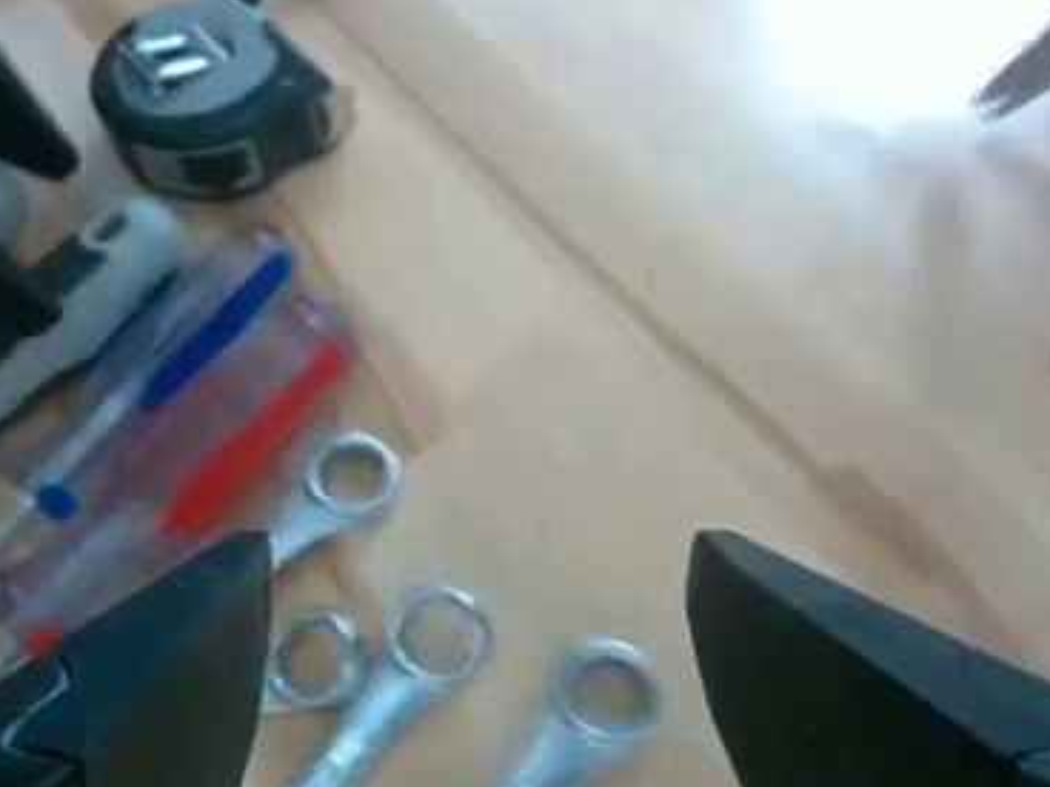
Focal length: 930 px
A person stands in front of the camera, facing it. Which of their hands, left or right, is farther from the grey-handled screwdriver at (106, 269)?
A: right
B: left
B
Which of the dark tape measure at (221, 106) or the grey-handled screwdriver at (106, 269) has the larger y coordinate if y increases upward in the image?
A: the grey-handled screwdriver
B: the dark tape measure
B
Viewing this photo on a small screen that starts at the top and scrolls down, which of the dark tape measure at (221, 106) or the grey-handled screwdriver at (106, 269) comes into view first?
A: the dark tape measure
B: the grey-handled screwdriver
A
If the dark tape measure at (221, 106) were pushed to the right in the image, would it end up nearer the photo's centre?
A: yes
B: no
A
